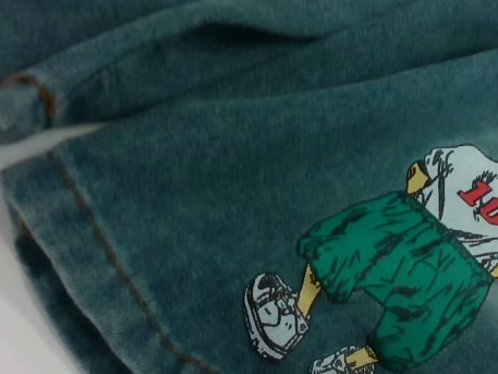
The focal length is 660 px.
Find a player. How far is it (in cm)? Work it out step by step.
Location: (425, 249)
Edges: (367, 201), (453, 338)
Span in pixels = sqrt((453 - 367)^2 + (338 - 201)^2) = 162 px
Physical span ≈ 5.7 cm
Distance = focal length * physical span / span in pixels = 660 * 5.7 / 162 = 23.2 cm
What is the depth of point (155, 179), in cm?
19.8
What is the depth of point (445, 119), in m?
0.263
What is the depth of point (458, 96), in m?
0.264
